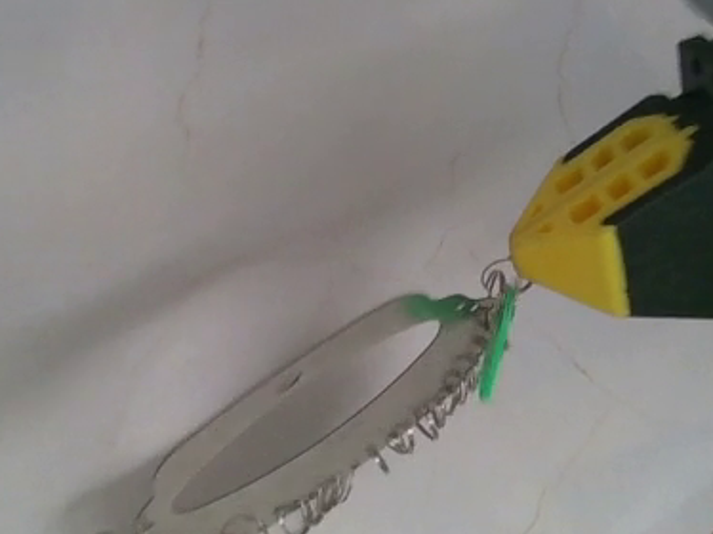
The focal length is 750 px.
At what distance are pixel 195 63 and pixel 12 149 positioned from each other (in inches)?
4.58

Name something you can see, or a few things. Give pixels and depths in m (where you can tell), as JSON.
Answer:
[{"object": "key", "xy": [494, 348], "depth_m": 0.312}, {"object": "keyring", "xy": [292, 386]}]

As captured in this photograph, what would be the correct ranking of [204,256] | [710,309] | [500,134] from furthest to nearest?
[500,134] > [204,256] > [710,309]

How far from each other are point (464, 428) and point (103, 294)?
0.19 m

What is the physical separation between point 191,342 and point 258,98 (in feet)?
0.51

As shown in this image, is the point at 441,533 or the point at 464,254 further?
the point at 464,254

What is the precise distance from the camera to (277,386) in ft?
1.17

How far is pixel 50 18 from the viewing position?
1.298 feet

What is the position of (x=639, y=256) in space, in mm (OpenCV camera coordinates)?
(84, -3, 230)

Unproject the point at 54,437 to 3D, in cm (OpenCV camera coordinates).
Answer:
(-12.7, 7.1, 30.4)

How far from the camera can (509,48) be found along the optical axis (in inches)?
21.30

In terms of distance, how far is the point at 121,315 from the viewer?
339 mm

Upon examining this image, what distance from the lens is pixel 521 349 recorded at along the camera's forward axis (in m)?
0.42

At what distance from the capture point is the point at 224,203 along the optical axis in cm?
38.9

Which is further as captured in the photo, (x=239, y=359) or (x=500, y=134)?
(x=500, y=134)

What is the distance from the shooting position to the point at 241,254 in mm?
379

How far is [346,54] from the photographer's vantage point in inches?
18.62

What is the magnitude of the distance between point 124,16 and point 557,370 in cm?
31.4
